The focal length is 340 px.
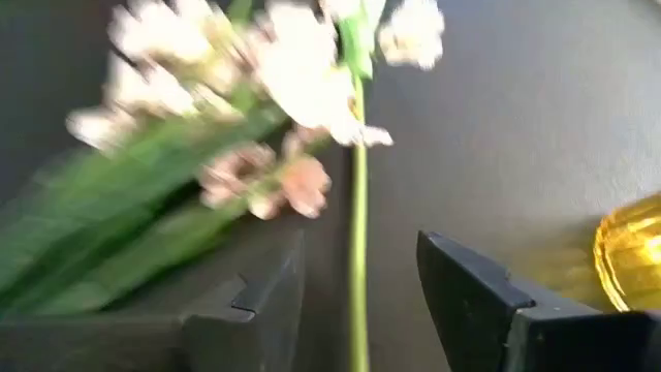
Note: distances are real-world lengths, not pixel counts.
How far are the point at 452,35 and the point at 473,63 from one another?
0.075 feet

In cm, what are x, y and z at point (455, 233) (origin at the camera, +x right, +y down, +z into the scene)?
(4.8, 2.0, 13.7)

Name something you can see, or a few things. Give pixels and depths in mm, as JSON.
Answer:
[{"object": "thin green stem", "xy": [358, 238], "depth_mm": 128}]

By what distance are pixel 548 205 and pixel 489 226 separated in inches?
1.33

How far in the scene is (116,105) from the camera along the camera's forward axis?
11.3 centimetres

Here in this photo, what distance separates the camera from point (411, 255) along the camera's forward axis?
130 millimetres

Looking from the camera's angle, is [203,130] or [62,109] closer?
[203,130]

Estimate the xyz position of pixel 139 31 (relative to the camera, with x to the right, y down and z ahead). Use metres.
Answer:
(-0.077, -0.060, 0.130)

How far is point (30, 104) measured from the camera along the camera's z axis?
13.7cm

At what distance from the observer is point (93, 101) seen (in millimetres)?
141

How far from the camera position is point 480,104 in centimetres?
17.2

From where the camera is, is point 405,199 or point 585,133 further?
point 585,133

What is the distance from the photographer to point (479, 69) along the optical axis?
184 millimetres

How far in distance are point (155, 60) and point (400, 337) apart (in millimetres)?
138

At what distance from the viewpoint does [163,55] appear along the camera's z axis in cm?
12.9

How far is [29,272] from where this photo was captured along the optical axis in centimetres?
9.4

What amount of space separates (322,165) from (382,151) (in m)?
0.029
